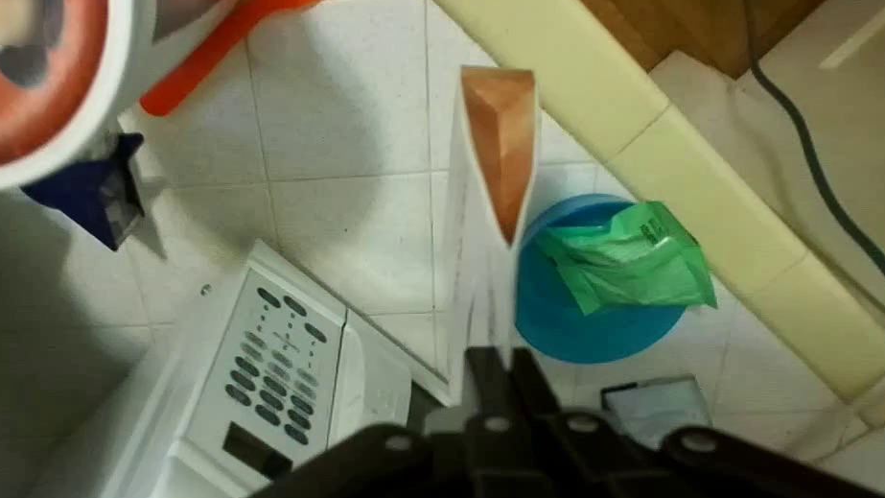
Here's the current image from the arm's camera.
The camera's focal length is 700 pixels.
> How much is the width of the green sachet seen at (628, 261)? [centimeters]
9.5 cm
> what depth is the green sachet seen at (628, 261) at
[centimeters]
I'd estimate 43.8 cm.
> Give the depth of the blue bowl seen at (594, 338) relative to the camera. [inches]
19.4 in or so.
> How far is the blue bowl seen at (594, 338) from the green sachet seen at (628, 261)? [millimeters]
It's about 74 mm.
